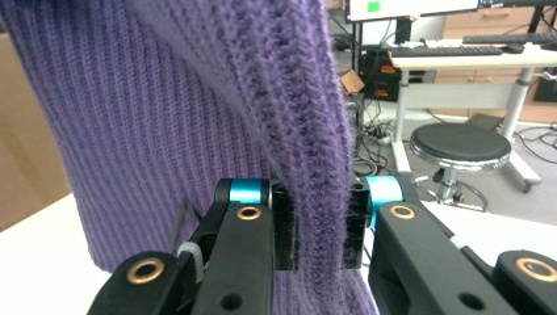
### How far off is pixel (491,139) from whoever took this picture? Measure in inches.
About 40.1 in

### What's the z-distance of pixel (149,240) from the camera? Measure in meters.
About 0.162 m

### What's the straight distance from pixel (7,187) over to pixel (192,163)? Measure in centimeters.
About 185.8 cm

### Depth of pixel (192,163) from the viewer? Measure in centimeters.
About 13.5 cm

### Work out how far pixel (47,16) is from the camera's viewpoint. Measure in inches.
About 4.2 in

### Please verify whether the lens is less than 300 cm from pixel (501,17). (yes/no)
Yes

